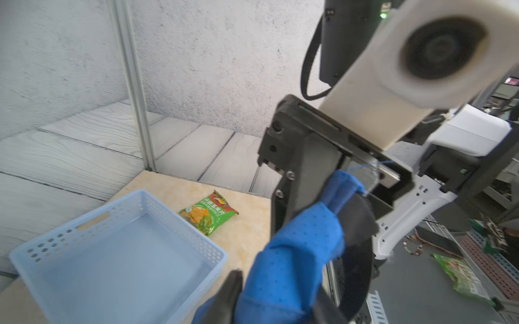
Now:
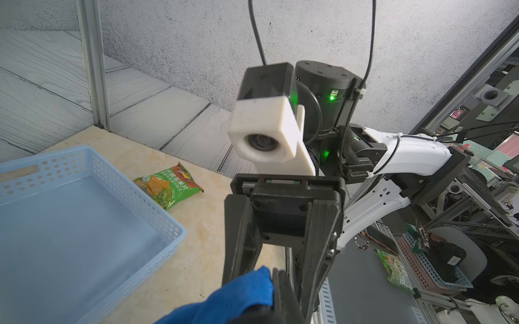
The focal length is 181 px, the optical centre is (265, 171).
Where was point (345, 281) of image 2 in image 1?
[400, 294]
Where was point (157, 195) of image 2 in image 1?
[199, 223]
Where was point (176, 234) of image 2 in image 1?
[218, 258]
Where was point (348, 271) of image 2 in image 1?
[402, 282]
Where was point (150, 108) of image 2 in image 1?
[186, 146]
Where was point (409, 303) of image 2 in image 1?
[489, 316]
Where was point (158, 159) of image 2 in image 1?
[197, 189]
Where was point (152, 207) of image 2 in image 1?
[196, 235]
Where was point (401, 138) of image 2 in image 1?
moved
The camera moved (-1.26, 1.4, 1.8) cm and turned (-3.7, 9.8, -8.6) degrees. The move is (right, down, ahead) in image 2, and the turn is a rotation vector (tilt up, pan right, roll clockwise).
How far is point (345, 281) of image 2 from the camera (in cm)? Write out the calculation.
In image 1: (400, 294)
Lens distortion: small, but non-square pixels can throw off triangulation
Estimated depth ~ 57.1 cm
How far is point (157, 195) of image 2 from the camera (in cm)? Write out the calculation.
In image 1: (199, 223)
Lens distortion: small
With the camera's turn undone = (199, 223) rotated by (3.7, -9.8, 8.6) degrees = (156, 201)
Shift in y = 201 - 195 = 6 px, too small to triangulate
Estimated depth ~ 47.2 cm
